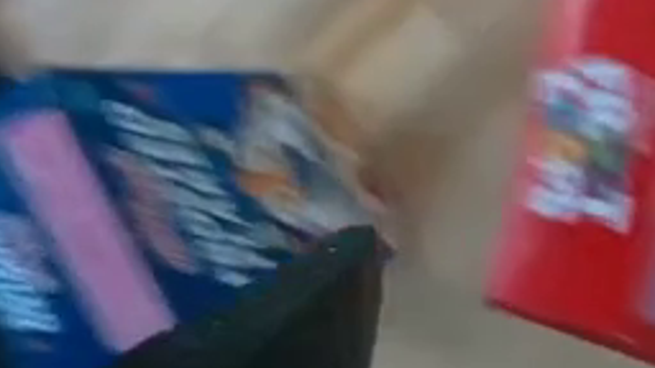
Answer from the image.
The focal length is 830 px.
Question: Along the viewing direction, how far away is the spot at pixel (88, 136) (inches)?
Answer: About 7.7 in

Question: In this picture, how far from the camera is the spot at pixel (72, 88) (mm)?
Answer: About 200 mm

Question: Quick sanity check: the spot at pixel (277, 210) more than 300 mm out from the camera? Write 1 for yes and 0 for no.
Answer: 0

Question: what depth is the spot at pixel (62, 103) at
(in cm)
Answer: About 19.6 cm

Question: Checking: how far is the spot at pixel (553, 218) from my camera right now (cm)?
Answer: About 14.1 cm

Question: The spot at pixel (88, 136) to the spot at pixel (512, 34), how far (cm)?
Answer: About 13.5 cm

